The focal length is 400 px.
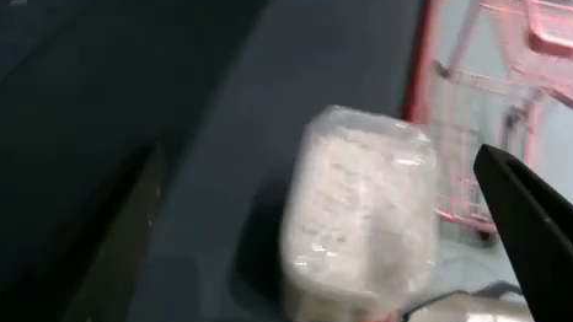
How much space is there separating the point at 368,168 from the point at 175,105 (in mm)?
170

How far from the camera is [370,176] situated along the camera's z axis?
178 millimetres

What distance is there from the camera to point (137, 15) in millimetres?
348

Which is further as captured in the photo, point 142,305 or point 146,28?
point 146,28

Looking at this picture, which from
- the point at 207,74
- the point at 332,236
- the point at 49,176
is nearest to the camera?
the point at 332,236

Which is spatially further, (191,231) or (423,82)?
(423,82)

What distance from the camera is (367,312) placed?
0.176 m

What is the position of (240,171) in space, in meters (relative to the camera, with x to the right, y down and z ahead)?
(-0.030, 0.007, 0.269)

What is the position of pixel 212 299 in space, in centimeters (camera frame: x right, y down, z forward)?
(-4.1, 7.7, 22.4)

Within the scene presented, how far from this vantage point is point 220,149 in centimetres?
27.7

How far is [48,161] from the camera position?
0.882 ft

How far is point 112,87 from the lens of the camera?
0.300m

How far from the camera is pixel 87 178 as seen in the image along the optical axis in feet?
0.870

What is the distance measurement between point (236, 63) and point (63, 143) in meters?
0.137

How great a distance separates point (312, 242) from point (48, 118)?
221 mm

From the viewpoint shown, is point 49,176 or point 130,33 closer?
point 49,176

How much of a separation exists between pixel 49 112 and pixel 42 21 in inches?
3.44

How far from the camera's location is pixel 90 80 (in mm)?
302

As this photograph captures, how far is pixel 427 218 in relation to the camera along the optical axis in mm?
169

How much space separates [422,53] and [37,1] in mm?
316

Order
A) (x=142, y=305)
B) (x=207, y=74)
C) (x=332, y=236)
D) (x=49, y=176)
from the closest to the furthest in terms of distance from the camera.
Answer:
(x=332, y=236) → (x=142, y=305) → (x=49, y=176) → (x=207, y=74)

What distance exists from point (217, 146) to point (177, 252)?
76 millimetres

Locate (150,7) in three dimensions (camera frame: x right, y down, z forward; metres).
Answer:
(-0.116, -0.131, 0.355)
